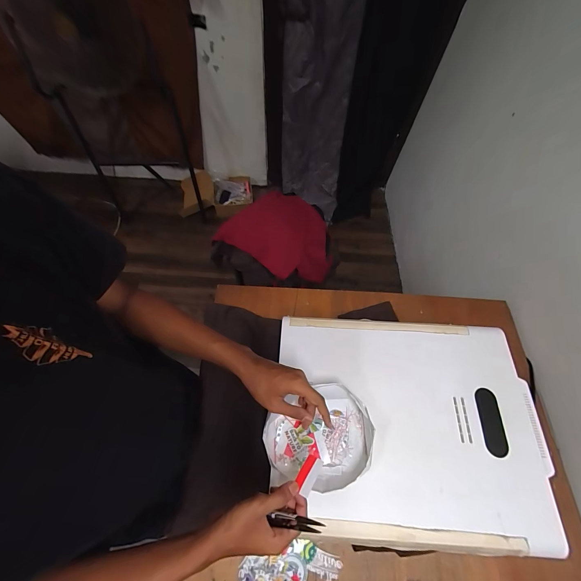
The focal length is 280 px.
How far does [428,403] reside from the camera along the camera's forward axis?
564 mm

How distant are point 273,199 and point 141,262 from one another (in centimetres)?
106.1

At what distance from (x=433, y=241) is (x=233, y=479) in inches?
69.09

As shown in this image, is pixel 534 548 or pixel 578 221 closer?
pixel 534 548

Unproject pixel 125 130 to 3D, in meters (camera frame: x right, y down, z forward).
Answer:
(-0.990, -0.962, 1.693)

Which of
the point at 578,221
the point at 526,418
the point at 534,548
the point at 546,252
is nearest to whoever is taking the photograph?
the point at 534,548

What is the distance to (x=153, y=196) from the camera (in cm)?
199.8

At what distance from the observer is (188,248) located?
6.180 ft

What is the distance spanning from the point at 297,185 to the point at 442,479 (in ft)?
6.339

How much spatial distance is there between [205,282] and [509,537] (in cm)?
162.7

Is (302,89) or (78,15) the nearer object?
(78,15)

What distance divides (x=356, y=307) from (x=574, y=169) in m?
1.254

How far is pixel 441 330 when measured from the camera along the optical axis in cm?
63.1

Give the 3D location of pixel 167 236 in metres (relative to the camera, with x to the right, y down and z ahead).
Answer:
(-0.864, -0.379, 1.959)

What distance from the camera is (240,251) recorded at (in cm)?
108.8

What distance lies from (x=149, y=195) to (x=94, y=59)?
88.8 centimetres

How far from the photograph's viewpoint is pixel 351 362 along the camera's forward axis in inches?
23.57

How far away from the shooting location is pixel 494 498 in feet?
1.577

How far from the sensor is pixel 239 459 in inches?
25.60

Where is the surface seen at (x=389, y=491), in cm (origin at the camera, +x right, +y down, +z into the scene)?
(17.9, 36.2, 49.4)

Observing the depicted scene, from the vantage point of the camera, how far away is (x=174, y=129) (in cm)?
151.7

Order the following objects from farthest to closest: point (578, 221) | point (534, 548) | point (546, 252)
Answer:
1. point (546, 252)
2. point (578, 221)
3. point (534, 548)

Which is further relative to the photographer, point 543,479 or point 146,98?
point 146,98
